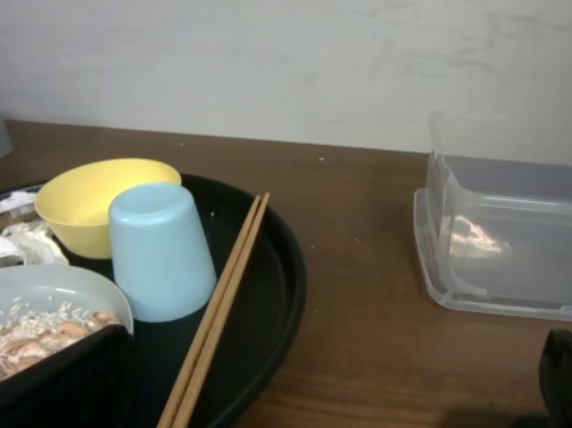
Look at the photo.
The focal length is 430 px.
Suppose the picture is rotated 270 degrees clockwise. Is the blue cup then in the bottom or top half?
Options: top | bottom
bottom
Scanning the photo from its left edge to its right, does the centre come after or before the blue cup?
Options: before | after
after
